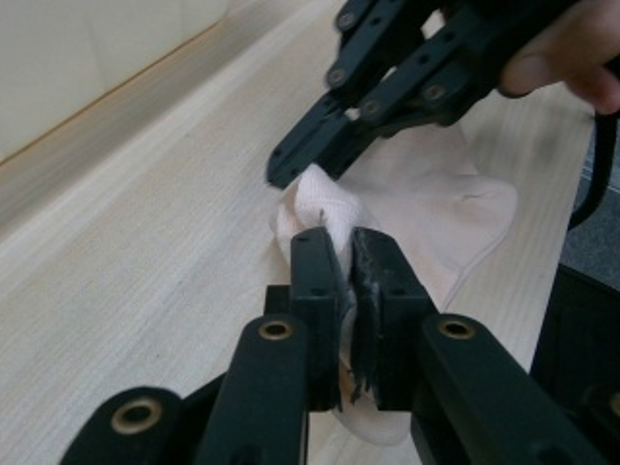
- Which would the camera see as farther away: point 97,297 or point 117,76? Use a full sentence.
- Between point 97,297 and point 117,76, the one lying at greater depth is point 117,76.
- How much more distant than point 529,57 is point 204,266? [cm] Use a full sentence.
- With point 529,57 set to zero depth, point 204,266 sits at 4.9 centimeters.
- How far from the camera would you say point 202,365 is? [cm] Tell me briefly.
- By my estimate, point 202,365 is 15.7 centimeters from the camera.
- How far away from the viewer does point 417,332 sit? [cm] Tell me briefly.
- The depth of point 417,332 is 7.1 centimeters.
- Estimate the distance between the camera and point 152,343. [cm] Tell me briefly.
- Along the camera's viewing axis, point 152,343 is 15.8 centimeters out.
- What is the distance between point 97,297 and point 117,76, measured point to point? [cm] Use a full sentence.
- The real-world distance between point 97,297 and point 117,76 is approximately 11.9 centimeters.
